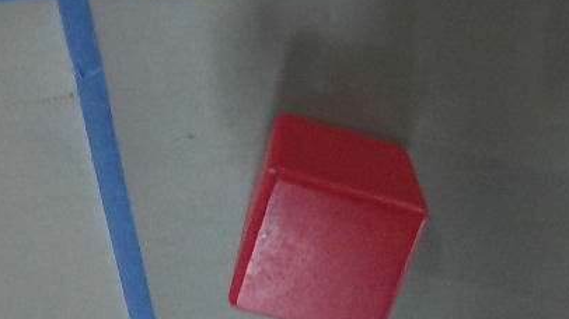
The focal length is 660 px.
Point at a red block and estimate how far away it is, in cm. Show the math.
Position in the image: (337, 216)
Opposite edges: (252, 207), (410, 254)
Apparent size = √((410 − 252)² + (254 − 207)²) = 165 px
Physical size ≈ 4.9 cm
Distance from the camera = focal length × physical size ÷ apparent size = 660 × 4.9 ÷ 165 = 19.6 cm
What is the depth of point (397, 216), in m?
0.191
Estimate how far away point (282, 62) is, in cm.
23.1
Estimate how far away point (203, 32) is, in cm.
22.6
